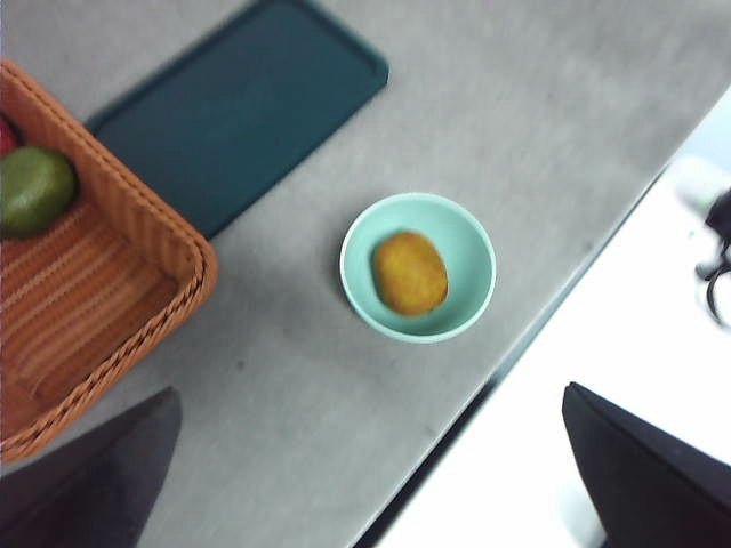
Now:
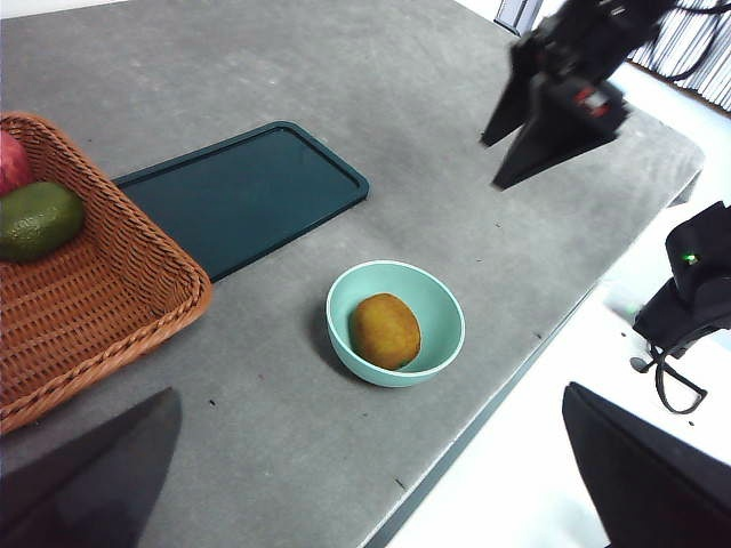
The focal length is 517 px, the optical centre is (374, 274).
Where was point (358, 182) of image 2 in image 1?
[375, 64]
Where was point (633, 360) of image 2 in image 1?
[699, 266]
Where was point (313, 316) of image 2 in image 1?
[333, 256]
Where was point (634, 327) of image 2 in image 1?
[707, 222]
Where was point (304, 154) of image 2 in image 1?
[308, 31]
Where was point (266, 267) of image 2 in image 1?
[278, 200]
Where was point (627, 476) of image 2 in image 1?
on the gripper
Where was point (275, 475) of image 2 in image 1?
[308, 433]
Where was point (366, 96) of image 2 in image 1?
out of view
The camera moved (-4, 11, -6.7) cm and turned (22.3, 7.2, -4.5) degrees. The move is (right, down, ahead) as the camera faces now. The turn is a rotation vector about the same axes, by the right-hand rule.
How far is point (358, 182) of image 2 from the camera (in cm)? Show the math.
Match in image 1: (375, 64)
Lens distortion: small
Without the rotation = (375, 64) rotated by (-22.3, -7.2, 4.5) degrees = (319, 273)
Disparity in y = 273 - 182 = 91 px
Pixels from centre = 273 - 274 = -1 px
Depth = (focal length * move down - pixels from centre * move ahead) / disparity = (517 * 11 - (-1) * (-6.7)) / 91 = (5687 - 6.7) / 91 = 5680.3 / 91 = 62.4 cm
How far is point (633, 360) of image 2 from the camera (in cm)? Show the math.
Match in image 1: (699, 266)
Lens distortion: small
Without the rotation = (699, 266) rotated by (-22.3, -7.2, 4.5) degrees = (627, 494)
Disparity in y = 494 - 360 = 134 px
Pixels from centre = 494 - 274 = 220 px
Depth = (focal length * move down - pixels from centre * move ahead) / disparity = (517 * 11 - 220 * (-6.7)) / 134 = (5687 - (-1474)) / 134 = 7161 / 134 = 53.4 cm
